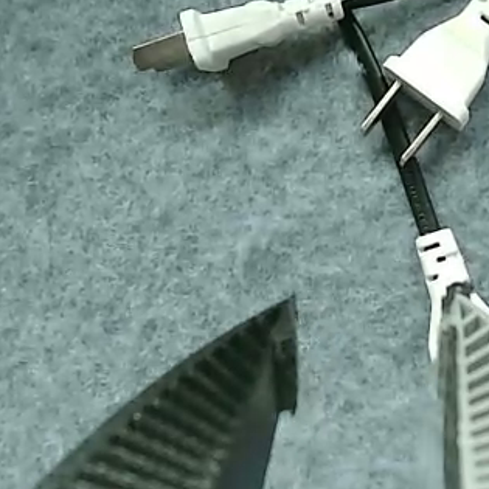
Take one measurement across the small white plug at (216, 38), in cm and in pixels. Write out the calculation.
Real size ≈ 5.0 cm
Endpoints: (134, 50), (334, 22)
Size in pixels = √((334 - 134)² + (50 - 22)²) = 202 px
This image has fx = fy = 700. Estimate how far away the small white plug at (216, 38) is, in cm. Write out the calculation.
Distance from the camera = focal length · real size / size in pixels = 700 · 5.0 / 202 = 17.3 cm
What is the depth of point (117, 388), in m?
0.191
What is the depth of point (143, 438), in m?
0.094
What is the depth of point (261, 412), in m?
0.108
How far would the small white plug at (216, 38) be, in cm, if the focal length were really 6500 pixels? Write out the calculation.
Distance from the camera = focal length · real size / size in pixels = 6500 · 5.0 / 202 = 160.9 cm
